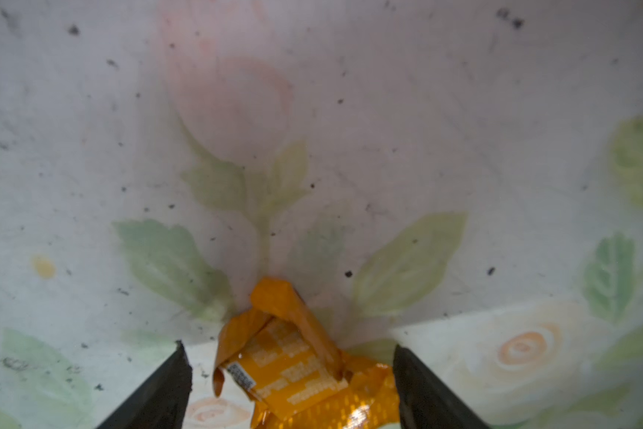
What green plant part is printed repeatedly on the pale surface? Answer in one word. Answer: Leaves
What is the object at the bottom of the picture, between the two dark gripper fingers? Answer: A crumpled orange wrapper
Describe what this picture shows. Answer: A crumpled orange wrapper sits between two dark gripper fingers on a pale, speckled surface printed with faded leaves and flowers.
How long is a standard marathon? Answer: About 42.2 kilometres
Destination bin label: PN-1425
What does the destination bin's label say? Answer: The destination bin's label says PN-1425.
